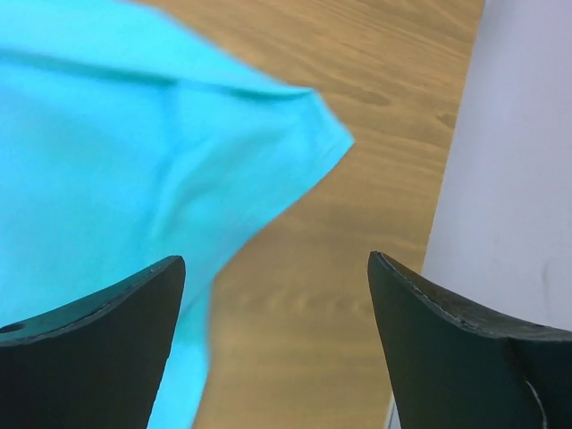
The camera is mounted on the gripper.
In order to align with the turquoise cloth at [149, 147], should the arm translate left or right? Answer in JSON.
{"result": "left"}
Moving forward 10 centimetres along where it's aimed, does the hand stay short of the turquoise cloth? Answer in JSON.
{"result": false}
